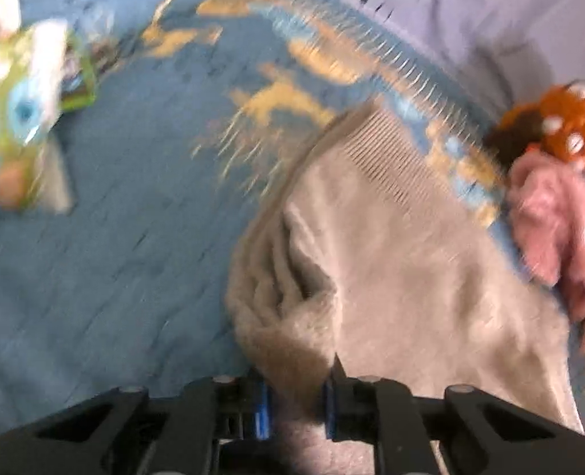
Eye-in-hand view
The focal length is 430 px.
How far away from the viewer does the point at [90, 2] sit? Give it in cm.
34.2 centimetres.
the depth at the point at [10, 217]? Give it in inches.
That's 8.3 inches.
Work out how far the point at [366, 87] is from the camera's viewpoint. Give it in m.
Looks like 0.505 metres.
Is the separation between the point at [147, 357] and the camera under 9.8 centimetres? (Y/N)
N
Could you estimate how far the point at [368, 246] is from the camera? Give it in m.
0.292 metres or so.
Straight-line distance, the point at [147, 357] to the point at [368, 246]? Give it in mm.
I'd say 163 millimetres.
